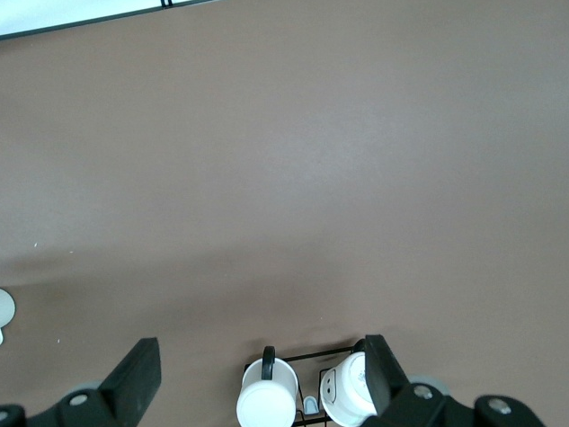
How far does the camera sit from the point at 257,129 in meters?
0.614

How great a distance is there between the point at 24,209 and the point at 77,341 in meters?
0.263

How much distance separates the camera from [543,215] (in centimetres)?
62.4

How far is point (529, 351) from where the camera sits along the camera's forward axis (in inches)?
25.47

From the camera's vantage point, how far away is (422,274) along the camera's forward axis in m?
0.635

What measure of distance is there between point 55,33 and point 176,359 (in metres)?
0.620

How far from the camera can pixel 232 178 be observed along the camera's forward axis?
622 millimetres

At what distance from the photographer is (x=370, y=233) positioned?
63.0 cm

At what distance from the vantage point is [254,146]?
0.617 m

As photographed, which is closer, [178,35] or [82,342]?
[178,35]

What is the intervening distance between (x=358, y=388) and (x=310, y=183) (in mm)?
342

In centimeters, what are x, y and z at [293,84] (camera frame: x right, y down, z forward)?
(1.6, -22.6, 60.6)

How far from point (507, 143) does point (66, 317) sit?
0.869m

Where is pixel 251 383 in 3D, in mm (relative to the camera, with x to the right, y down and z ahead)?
(-54, 275, 560)

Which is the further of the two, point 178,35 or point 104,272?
point 104,272

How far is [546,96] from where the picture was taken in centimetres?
60.5

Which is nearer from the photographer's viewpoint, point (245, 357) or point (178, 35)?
point (178, 35)
